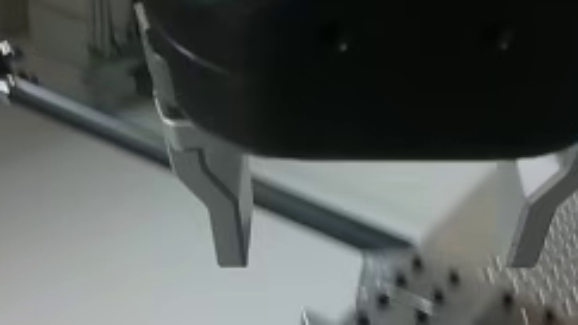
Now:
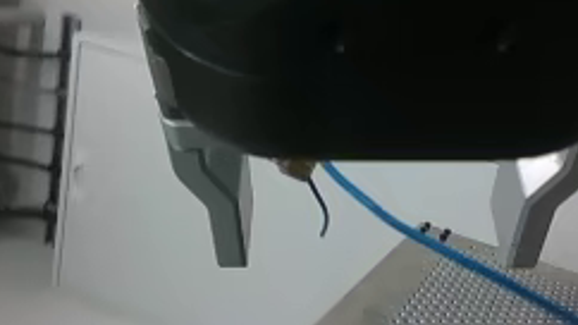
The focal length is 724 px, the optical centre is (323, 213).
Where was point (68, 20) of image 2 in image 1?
out of view
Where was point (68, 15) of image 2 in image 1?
out of view
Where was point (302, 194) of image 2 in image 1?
hidden
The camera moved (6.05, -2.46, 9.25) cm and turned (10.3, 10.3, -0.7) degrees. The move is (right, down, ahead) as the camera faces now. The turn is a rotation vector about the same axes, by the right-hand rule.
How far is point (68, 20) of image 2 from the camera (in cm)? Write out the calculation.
Match in image 1: out of view, so can't triangulate
Estimated depth ≈ 203.7 cm
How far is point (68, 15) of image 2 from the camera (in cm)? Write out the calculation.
Match in image 1: out of view, so can't triangulate
Estimated depth ≈ 204.1 cm
